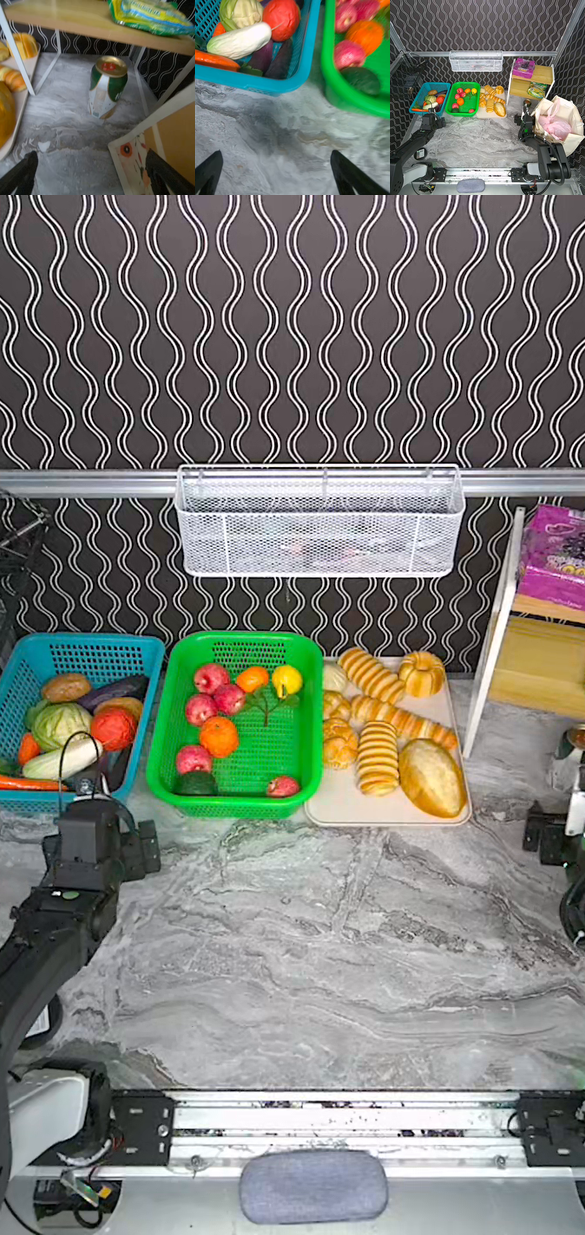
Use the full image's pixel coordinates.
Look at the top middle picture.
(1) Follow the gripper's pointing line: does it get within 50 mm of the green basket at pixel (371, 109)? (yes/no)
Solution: no
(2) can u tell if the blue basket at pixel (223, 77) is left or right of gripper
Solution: left
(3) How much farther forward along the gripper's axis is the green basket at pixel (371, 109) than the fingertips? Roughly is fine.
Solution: about 3 cm
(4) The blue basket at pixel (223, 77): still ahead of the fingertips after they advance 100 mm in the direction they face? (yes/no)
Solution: no
